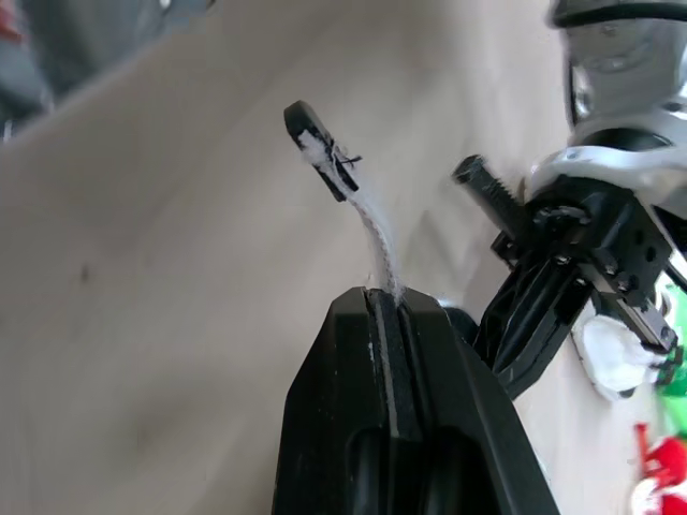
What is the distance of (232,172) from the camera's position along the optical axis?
13.4 cm

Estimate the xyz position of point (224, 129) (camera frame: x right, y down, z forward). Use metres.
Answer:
(-0.039, -0.041, 0.134)

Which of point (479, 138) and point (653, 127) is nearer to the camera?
point (653, 127)

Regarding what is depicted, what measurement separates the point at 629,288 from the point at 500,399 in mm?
132

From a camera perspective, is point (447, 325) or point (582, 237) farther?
point (582, 237)

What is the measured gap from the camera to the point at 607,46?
181 millimetres

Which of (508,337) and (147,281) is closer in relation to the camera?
(147,281)

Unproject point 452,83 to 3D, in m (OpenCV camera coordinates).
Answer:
(0.063, -0.104, 0.249)

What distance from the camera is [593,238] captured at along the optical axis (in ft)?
0.52

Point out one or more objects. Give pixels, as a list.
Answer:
- loose strap (370, 230)

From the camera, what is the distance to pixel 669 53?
0.17 m

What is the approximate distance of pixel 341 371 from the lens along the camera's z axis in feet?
0.21

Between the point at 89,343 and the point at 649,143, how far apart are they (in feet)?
0.72

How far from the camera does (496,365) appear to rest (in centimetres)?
15.3

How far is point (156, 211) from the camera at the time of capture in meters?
0.11

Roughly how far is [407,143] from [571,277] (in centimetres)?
9.7

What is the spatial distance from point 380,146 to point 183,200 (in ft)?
0.33

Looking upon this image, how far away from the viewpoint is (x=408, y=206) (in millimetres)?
202
